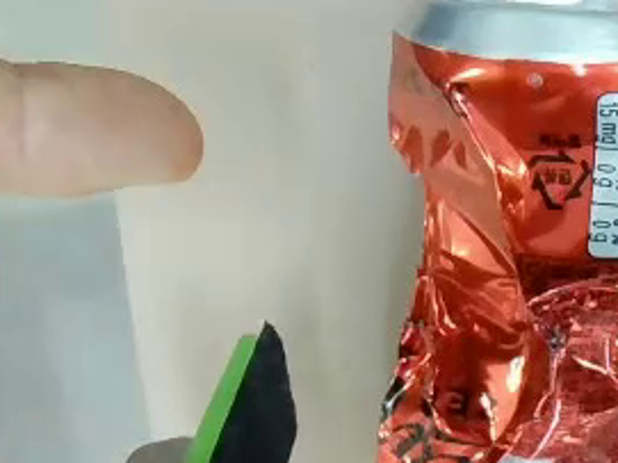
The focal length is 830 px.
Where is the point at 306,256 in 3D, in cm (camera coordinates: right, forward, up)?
(-0.1, 17.8, -0.5)

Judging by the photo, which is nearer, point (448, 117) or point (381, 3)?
point (448, 117)

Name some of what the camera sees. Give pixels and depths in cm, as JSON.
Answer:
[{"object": "crushed red can", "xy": [539, 322], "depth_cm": 11.6}]

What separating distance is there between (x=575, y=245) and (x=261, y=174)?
8.3 cm

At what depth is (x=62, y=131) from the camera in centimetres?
10.7

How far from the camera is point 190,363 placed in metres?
0.20

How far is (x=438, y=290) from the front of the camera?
0.13m

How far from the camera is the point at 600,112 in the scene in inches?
3.83

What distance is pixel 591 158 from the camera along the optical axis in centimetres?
10.0

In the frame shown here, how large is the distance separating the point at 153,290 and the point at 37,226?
4.180ft

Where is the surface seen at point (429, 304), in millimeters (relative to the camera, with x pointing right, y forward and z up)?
(20, 137, -12)

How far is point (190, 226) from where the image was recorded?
185 millimetres

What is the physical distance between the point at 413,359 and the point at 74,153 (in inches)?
2.70

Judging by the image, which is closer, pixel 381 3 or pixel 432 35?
pixel 432 35

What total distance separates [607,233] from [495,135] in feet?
0.07

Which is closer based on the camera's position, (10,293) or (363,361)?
(363,361)

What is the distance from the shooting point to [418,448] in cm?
14.2

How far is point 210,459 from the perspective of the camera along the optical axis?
4.35 inches
